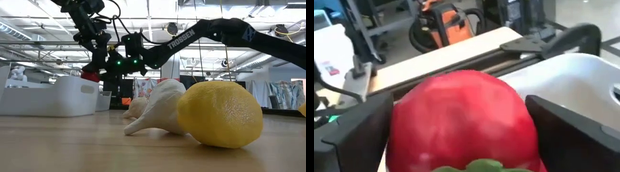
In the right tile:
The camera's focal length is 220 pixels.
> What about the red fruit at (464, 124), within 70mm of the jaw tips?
yes
